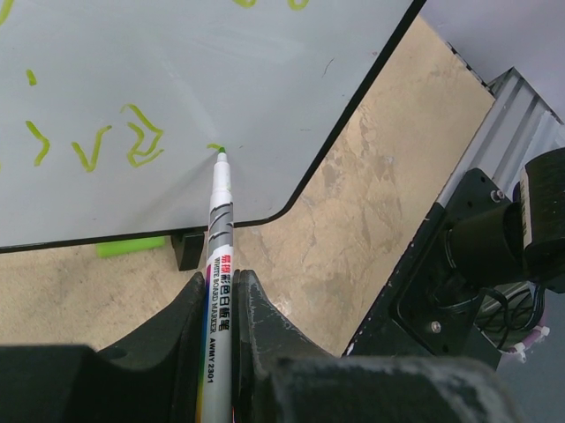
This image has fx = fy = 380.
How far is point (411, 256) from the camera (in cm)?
33.1
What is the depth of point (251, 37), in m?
0.144
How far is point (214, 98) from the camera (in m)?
0.160
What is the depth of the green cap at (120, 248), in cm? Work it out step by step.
True span ~ 4.3 cm
Edges: (96, 251), (165, 243)
Span in pixels = sqrt((165 - 96)**2 + (251 - 243)**2) = 69 px
Depth = focal length * true span / span in pixels = 380 * 4.3 / 69 = 23.7 cm
